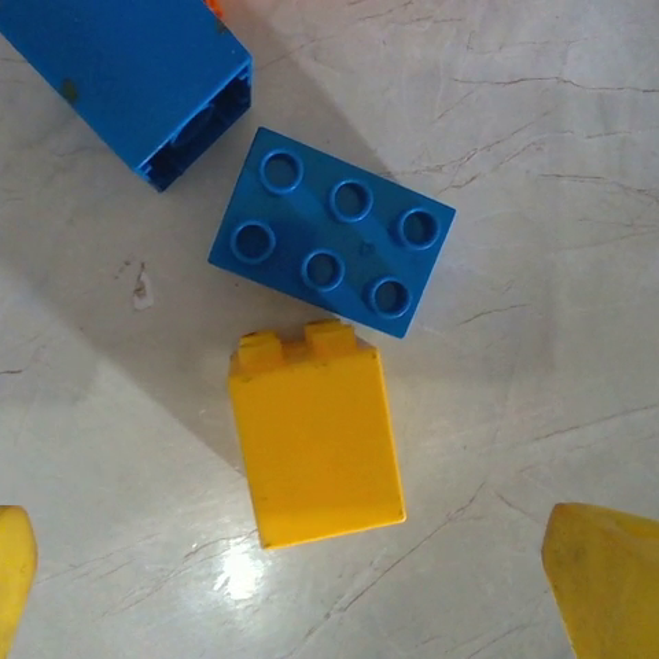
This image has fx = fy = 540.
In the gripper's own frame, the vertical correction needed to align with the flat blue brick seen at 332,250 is 3.7 cm up.
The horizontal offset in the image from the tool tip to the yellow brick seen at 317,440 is 0.6 cm right.
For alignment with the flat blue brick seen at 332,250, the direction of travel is right.
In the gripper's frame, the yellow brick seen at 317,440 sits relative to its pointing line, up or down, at 0.4 cm up.
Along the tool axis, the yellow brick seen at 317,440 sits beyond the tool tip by 2.2 cm.
